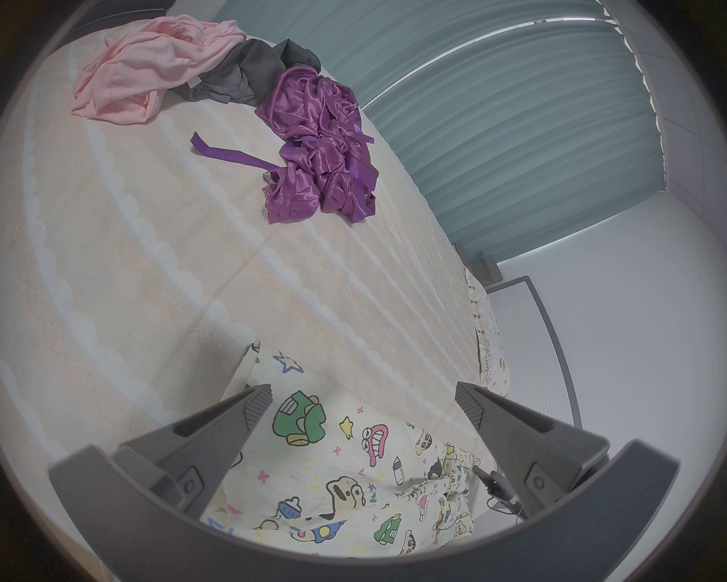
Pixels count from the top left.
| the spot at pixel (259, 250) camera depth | 17.2 centimeters |
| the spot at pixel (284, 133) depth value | 24.2 centimeters |
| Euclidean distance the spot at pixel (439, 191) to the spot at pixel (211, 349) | 156.5 centimeters |
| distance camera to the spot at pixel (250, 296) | 15.2 centimeters |
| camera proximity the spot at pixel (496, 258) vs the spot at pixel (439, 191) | the spot at pixel (439, 191) |
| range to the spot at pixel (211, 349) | 11.5 centimeters |
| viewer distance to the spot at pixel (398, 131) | 106.4 centimeters |
